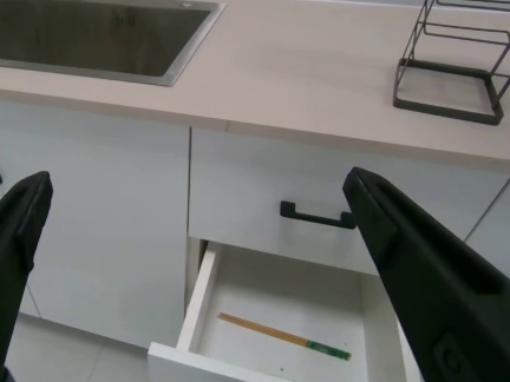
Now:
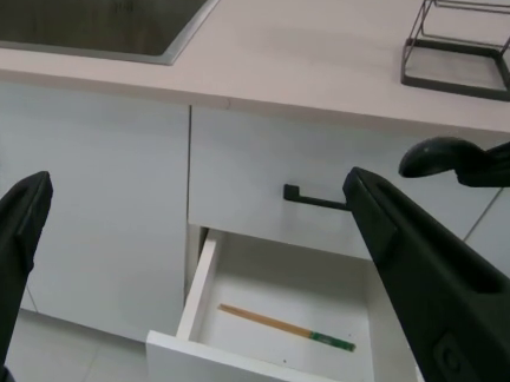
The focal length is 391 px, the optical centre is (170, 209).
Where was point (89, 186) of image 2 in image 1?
[92, 200]
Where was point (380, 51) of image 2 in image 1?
[375, 71]
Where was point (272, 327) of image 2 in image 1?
[269, 335]
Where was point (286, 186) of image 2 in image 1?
[282, 203]
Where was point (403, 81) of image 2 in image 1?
[395, 104]
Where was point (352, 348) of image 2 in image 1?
[347, 357]
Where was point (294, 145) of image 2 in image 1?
[290, 165]
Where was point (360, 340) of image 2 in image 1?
[355, 348]
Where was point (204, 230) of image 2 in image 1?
[204, 242]
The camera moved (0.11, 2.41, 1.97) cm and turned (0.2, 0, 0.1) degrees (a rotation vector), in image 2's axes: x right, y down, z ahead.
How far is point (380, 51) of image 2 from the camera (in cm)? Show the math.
Same point in image 1: (375, 71)
Lens distortion: small
With the camera's turn undone = (375, 71) rotated by (-0.2, 0, -0.1) degrees = (375, 72)
Parallax in y = 72 - 51 = 21 px
Pixels from centre = 72 - 209 = -137 px
Depth = (focal length * move down - pixels from centre * move ahead) / parallax = (391 * 2.41 - (-137) * 1.97) / 21 = (942.31 - (-269.89)) / 21 = 1212.2 / 21 = 57.7 cm
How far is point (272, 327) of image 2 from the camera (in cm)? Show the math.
Same point in image 1: (269, 335)
Lens distortion: small
With the camera's turn undone = (269, 335) rotated by (-0.2, 0, -0.1) degrees = (269, 336)
Parallax in y = 336 - 327 = 9 px, too small to triangulate
Depth: about 68.8 cm
